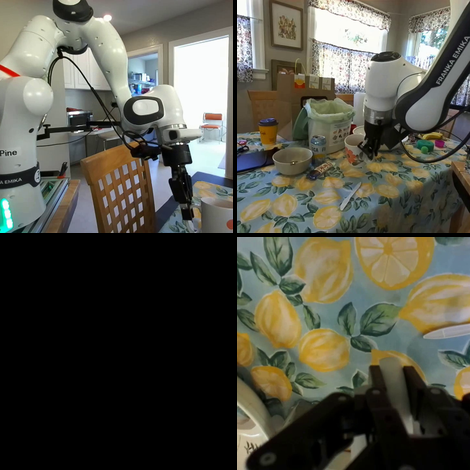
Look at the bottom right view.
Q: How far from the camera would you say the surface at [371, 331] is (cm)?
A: approximately 28.8 cm
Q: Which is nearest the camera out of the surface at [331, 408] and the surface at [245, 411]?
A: the surface at [331, 408]
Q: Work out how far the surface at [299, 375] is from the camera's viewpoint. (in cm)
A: approximately 37.3 cm
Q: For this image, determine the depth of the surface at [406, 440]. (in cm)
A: approximately 8.5 cm
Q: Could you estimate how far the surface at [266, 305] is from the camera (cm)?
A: approximately 31.6 cm
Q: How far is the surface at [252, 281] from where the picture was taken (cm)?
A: approximately 30.2 cm
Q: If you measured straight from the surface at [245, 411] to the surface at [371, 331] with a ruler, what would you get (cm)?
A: approximately 22.0 cm
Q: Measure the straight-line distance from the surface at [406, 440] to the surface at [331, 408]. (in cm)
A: approximately 4.0 cm
